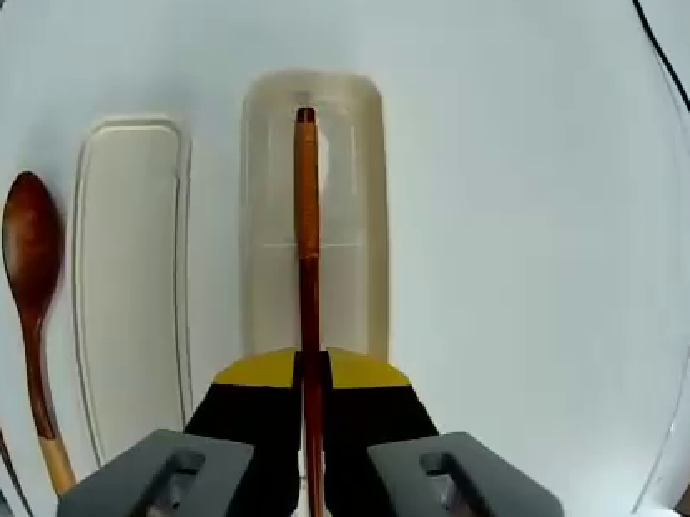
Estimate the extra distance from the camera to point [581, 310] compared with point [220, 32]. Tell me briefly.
0.039 metres behind.
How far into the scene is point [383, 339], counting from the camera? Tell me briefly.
0.142 metres, roughly.
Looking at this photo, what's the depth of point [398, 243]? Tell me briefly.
Maybe 0.150 metres.
